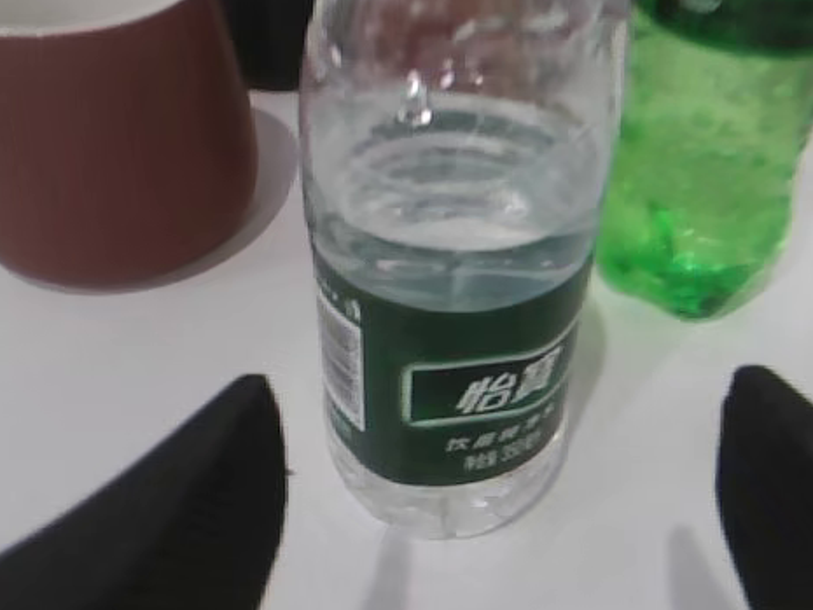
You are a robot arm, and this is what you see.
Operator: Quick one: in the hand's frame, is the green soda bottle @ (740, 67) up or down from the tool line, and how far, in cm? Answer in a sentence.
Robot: In the end effector frame, the vertical misalignment between the approach axis and the green soda bottle @ (740, 67) is 2.9 centimetres up.
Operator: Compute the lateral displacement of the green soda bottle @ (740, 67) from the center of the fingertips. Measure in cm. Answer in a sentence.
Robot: For the fingers to line up with the green soda bottle @ (740, 67), the hand should shift 5.9 centimetres to the right.
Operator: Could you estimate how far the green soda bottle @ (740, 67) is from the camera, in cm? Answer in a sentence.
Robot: The camera is separated from the green soda bottle @ (740, 67) by 20.9 centimetres.
